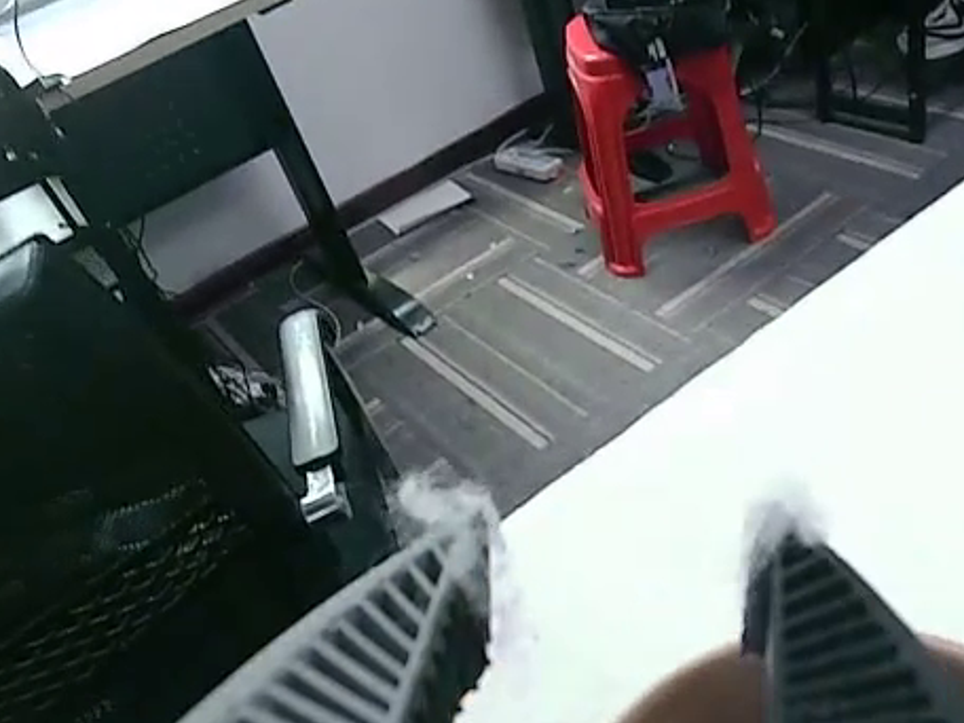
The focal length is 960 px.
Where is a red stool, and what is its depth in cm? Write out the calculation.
Location: (605, 87)
Opposite edges: (584, 153), (738, 108)
Size in pixels = √((738 − 584)² + (153 − 108)²) = 160 px
Actual size ≈ 26.2 cm
Depth = focal length × actual size ÷ size in pixels = 960 × 26.2 ÷ 160 = 157.2 cm
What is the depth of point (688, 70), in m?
1.548
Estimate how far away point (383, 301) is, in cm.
177.2
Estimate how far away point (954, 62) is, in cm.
193.7
